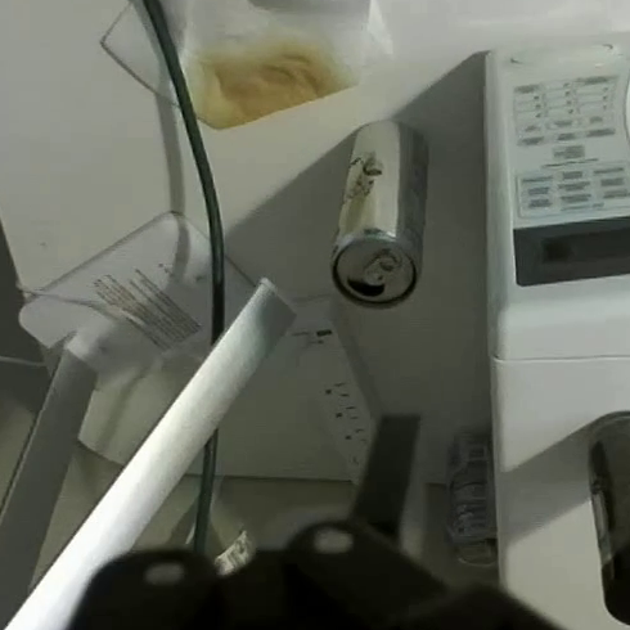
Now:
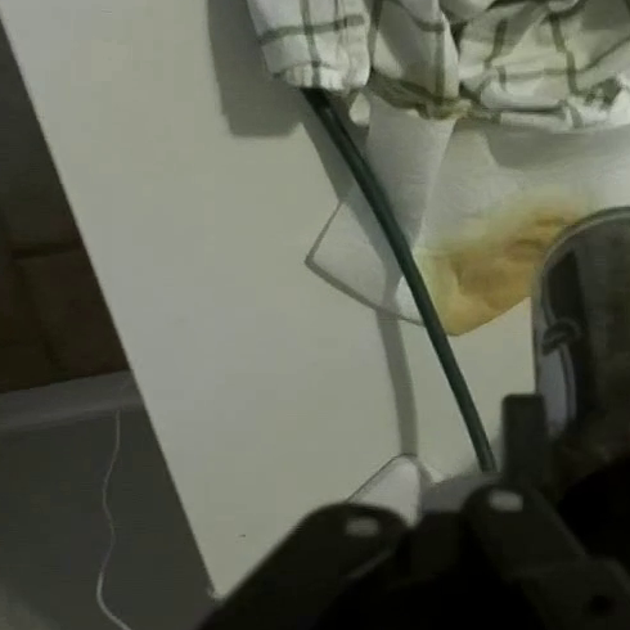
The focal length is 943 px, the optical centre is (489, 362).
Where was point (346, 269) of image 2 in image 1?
[131, 56]
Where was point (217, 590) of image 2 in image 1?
[22, 283]
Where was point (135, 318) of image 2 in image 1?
out of view
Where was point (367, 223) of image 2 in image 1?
[146, 24]
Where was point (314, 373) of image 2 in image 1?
[104, 131]
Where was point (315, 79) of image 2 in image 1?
out of view
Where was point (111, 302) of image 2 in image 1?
out of view
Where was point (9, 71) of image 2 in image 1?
out of view
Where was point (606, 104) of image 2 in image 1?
out of view
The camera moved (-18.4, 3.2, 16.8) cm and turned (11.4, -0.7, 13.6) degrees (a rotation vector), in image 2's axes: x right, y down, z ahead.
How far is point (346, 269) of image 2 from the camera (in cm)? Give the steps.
Match in image 1: (131, 56)
Lens distortion: small
With the camera's turn undone = (131, 56) rotated by (-11.4, 0.7, -13.6) degrees = (118, 339)
Parallax in x = 118 - 346 = -228 px
Pixels from centre = 118 - 489 = -371 px
Depth = (focal length · move right - pixels from centre · move ahead) / parallax = (943 · (-18.4) - (-371) · 16.8) / (-228) = (-17351.2 - (-6232.8)) / (-228) = -11118.4 / (-228) = 48.8 cm
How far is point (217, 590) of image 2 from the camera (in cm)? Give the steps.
Match in image 1: (22, 283)
Lens distortion: small
With the camera's turn undone = (22, 283) rotated by (-11.4, 0.7, -13.6) degrees = (46, 582)
Parallax in x = 46 - 217 = -171 px
Pixels from centre = 46 - 489 = -443 px
Depth = (focal length · move right - pixels from centre · move ahead) / parallax = (943 · (-18.4) - (-443) · 16.8) / (-171) = (-17351.2 - (-7442.4)) / (-171) = -9908.8 / (-171) = 57.9 cm
